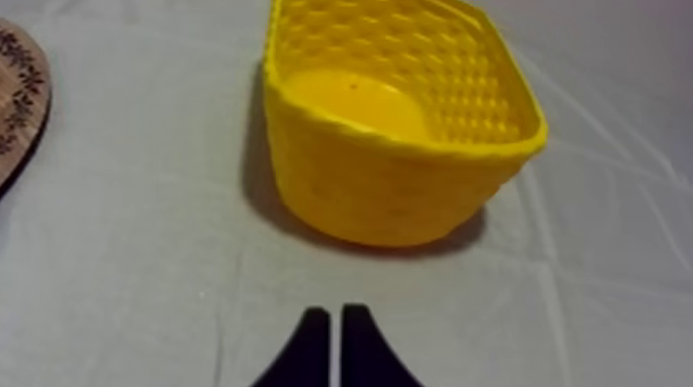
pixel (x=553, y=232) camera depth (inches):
16
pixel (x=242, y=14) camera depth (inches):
20
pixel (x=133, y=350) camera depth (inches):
10
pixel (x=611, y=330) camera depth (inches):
14
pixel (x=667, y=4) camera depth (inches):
23
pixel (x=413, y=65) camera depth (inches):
18
